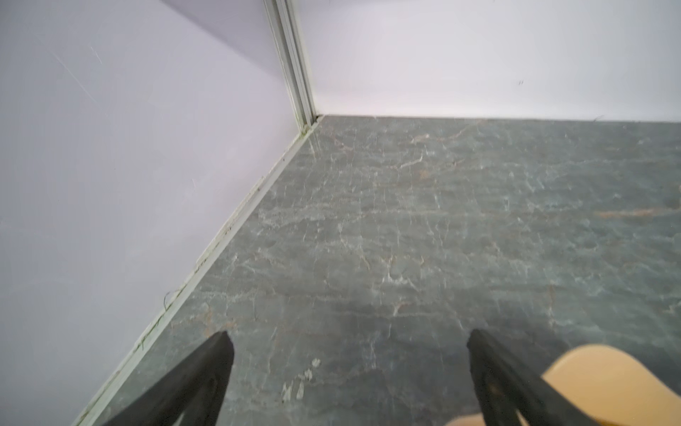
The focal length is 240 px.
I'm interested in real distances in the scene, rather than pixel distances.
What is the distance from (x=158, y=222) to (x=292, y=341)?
0.719 feet

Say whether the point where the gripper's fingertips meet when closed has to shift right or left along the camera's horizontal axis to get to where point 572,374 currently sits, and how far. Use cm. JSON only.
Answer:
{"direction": "right", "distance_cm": 11.9}

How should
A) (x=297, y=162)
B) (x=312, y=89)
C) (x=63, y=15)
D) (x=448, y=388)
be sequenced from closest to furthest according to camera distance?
(x=448, y=388) < (x=63, y=15) < (x=297, y=162) < (x=312, y=89)

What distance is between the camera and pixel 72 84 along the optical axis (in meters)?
0.214

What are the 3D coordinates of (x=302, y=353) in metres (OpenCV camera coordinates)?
(-0.037, 0.117, 0.208)

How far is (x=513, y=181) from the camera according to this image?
0.303 m

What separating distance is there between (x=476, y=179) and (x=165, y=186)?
39.6 centimetres

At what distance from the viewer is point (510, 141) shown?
0.357 metres

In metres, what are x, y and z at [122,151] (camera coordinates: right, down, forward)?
(-0.235, -0.057, 0.252)

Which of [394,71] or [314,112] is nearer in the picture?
[394,71]

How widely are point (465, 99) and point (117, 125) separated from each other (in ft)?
1.623

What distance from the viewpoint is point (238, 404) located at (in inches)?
7.51

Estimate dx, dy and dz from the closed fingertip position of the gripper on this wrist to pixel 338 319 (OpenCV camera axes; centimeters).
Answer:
(-0.5, 4.5, 12.9)

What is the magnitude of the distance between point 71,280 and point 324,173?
0.296 m

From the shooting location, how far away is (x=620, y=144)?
0.317 meters

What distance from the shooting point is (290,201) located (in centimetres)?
34.2

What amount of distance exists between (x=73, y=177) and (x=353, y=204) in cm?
28.2

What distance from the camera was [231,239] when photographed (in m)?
0.311

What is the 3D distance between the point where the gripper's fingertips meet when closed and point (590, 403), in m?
0.135

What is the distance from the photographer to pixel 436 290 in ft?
0.742

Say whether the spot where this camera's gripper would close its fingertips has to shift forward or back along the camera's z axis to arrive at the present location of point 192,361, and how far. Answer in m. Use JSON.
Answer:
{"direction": "back", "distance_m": 0.018}

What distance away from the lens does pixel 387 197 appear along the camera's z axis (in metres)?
0.319

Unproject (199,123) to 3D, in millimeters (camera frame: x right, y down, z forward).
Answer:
(-198, -110, 327)

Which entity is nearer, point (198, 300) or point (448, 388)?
point (448, 388)

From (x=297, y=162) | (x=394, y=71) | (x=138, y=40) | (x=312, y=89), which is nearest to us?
(x=138, y=40)

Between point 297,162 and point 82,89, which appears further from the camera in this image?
point 297,162

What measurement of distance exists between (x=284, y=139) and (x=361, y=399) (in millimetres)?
437
